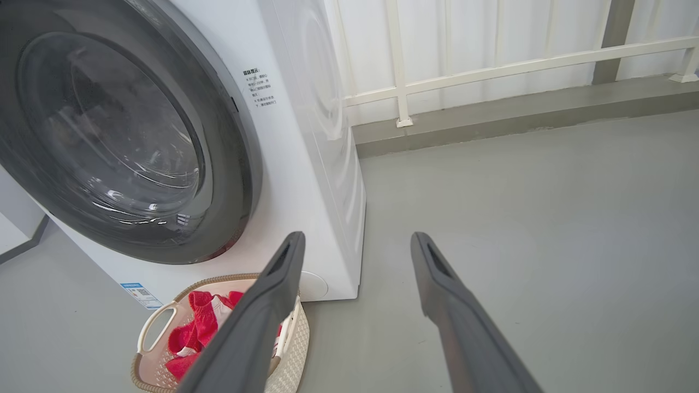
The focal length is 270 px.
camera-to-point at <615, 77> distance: 114 centimetres
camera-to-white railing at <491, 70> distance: 112 centimetres
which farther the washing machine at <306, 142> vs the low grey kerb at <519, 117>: The low grey kerb
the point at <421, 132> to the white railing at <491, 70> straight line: 39 centimetres
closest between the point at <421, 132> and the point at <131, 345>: The point at <131, 345>
